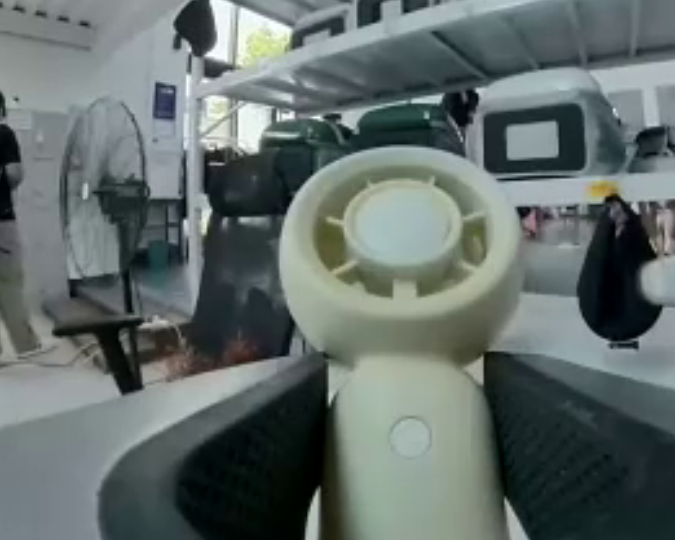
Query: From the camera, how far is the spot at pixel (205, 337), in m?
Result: 1.11 m
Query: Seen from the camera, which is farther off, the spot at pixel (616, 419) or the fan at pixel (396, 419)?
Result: The fan at pixel (396, 419)
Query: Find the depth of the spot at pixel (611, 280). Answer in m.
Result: 0.57 m
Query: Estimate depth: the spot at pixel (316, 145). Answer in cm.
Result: 116 cm
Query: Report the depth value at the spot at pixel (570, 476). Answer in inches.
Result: 3 in
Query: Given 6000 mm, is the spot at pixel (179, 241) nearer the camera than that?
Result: Yes
